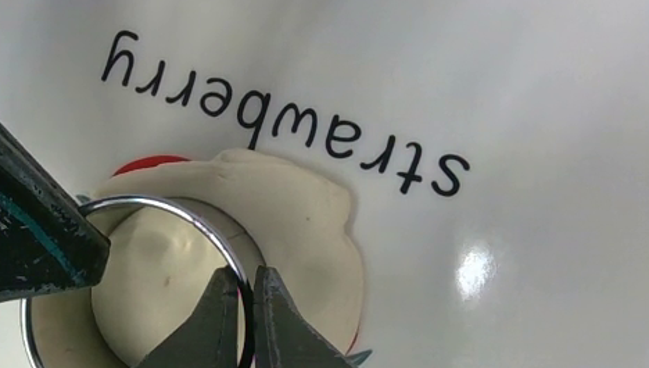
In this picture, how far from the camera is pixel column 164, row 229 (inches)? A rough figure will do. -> 7 in
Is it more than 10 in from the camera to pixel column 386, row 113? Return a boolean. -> False
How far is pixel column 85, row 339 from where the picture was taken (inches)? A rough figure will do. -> 7 in
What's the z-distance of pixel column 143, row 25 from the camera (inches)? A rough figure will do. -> 7 in
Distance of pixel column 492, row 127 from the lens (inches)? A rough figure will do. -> 6 in
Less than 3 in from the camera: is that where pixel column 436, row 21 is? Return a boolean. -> False
